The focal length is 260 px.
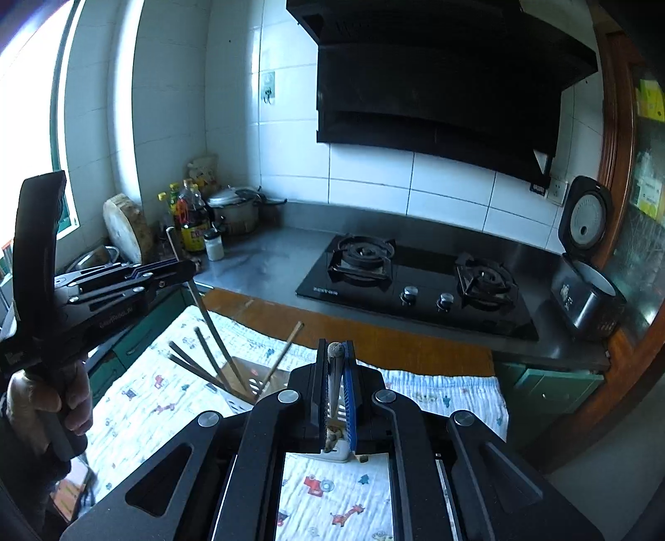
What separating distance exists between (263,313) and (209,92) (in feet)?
3.638

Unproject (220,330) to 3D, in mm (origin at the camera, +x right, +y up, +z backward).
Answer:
(-264, -112, -565)

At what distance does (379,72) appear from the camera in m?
0.619

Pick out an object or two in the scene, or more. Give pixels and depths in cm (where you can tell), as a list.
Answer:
- white holder (339, 447): 29.2 cm
- chopstick (335, 375)
- printed cloth (166, 395): 39.8 cm

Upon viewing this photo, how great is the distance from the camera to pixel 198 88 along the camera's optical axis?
825 millimetres

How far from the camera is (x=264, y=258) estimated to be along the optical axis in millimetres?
885

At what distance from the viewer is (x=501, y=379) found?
22.71 inches

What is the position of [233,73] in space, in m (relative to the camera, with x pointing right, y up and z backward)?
(-0.441, 0.946, -0.801)

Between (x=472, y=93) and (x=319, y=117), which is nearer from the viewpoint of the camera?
(x=472, y=93)

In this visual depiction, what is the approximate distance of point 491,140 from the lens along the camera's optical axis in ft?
2.147

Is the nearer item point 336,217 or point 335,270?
point 335,270

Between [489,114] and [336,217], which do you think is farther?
[336,217]

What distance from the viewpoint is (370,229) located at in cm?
102.2

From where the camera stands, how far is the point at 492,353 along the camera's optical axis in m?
0.548

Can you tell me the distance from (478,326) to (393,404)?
679mm

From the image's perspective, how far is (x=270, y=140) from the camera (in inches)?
37.62

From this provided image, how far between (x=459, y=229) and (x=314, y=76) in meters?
0.834

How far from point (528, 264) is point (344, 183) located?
0.859m
